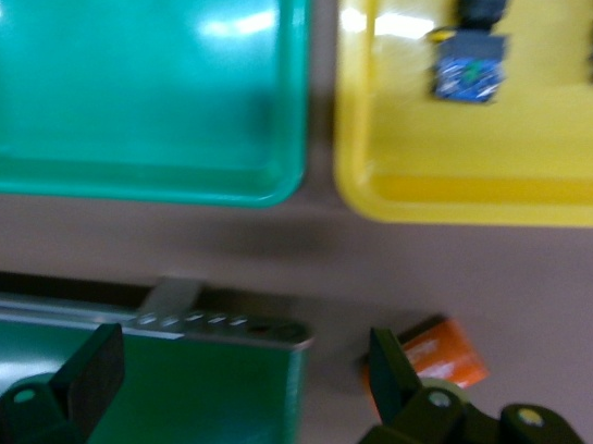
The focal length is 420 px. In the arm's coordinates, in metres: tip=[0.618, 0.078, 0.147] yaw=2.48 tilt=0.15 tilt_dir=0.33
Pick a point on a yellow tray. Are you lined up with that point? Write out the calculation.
Yellow tray: at (534, 158)
Spot straight below the gripper: (278, 216)
Offset right in the picture: about 0.176 m
Offset up in the picture: about 0.044 m
Picture right, in the arm's axes = (cos(yaw), sin(yaw)) = (cos(2.48), sin(2.48)) = (-0.789, 0.614)
Picture up, in the arm's axes = (-sin(yaw), cos(yaw)) = (-0.614, -0.789)
Move = offset right * picture right + offset up * picture up = 0.176 * (-0.789, 0.614) + 0.044 * (-0.614, -0.789) = (-0.166, 0.073) m
Goal = tip + move = (0.618, 0.078) + (-0.166, 0.073) = (0.452, 0.151) m
Length of the move = sqrt((-0.166)^2 + 0.073^2) = 0.181 m
Lined up (within 0.02 m)? 0.181 >= 0.02, so no
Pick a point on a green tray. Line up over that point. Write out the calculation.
Green tray: at (121, 60)
Spot straight below the gripper: (278, 216)
Offset right in the picture: about -0.106 m
Offset up in the picture: about 0.112 m
Picture right, in the arm's axes = (cos(yaw), sin(yaw)) = (cos(2.48), sin(2.48)) = (-0.789, 0.614)
Picture up, in the arm's axes = (-sin(yaw), cos(yaw)) = (-0.614, -0.789)
Move = offset right * picture right + offset up * picture up = -0.106 * (-0.789, 0.614) + 0.112 * (-0.614, -0.789) = (0.015, -0.153) m
Goal = tip + move = (0.618, 0.078) + (0.015, -0.153) = (0.633, -0.075) m
Length of the move = sqrt(0.015^2 + (-0.153)^2) = 0.154 m
Lined up already (within 0.02 m)? 0.154 >= 0.02, so no
